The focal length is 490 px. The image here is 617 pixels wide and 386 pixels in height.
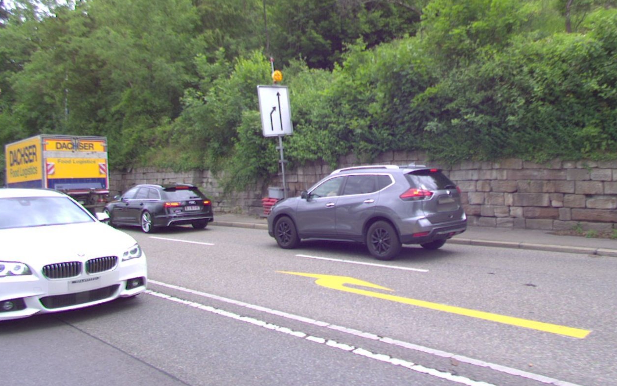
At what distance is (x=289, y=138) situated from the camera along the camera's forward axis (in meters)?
19.5

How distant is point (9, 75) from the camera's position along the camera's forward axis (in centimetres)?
4648

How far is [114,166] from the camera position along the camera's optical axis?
1051 inches

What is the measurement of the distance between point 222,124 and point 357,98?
24.6ft

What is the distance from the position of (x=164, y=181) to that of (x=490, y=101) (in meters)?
16.3

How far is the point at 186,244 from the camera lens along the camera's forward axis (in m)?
12.4

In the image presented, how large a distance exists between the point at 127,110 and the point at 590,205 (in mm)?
23028

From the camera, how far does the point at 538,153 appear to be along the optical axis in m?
10.6

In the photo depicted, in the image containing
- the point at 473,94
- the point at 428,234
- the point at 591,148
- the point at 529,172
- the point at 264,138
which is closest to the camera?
the point at 428,234

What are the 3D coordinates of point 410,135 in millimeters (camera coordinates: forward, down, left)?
(12976, -1495, -2763)

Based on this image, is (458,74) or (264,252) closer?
(264,252)

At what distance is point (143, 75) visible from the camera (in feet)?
82.1

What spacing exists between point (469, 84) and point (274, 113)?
665cm

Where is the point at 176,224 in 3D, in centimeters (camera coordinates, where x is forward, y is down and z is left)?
(1483, 88, 386)

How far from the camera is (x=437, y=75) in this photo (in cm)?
1173

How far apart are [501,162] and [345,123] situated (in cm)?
476

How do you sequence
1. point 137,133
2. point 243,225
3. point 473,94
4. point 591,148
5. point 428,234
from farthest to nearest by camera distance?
point 137,133 → point 243,225 → point 473,94 → point 591,148 → point 428,234

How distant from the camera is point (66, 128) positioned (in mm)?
32249

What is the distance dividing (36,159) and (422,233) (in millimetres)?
18917

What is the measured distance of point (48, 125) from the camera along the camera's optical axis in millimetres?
35652

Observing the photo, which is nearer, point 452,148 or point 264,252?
point 264,252

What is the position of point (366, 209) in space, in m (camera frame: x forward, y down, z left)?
(8.92, 0.30, -1.07)
